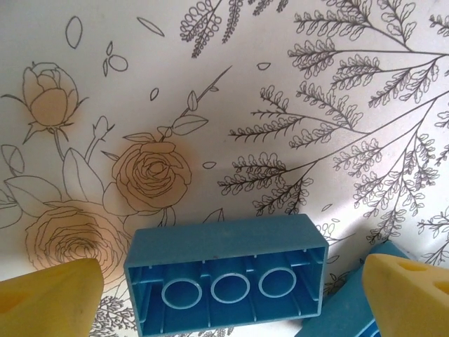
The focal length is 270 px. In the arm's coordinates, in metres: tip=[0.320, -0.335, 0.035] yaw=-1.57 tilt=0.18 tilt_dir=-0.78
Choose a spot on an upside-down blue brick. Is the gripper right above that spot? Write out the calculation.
Upside-down blue brick: pixel (224, 281)
Where the gripper would land: (232, 269)
Gap right in the picture ≈ -0.003 m
Gap up in the picture ≈ -0.005 m
Picture right, in the arm's axes = (cos(yaw), sin(yaw)) = (cos(-1.57), sin(-1.57)) = (0.001, -1.000)
Picture up, in the arm's axes = (-sin(yaw), cos(yaw)) = (1.000, 0.001)
Move = gap right × picture right + gap up × picture up = -0.003 × (0.001, -1.000) + (-0.005) × (1.000, 0.001) = (-0.005, 0.003) m
New position = tip + move = (0.320, -0.335) + (-0.005, 0.003) = (0.315, -0.332) m
Distance to move = √((-0.005)² + 0.003²) = 0.006 m
Lined up (within 0.02 m)? 0.006 < 0.02, so yes
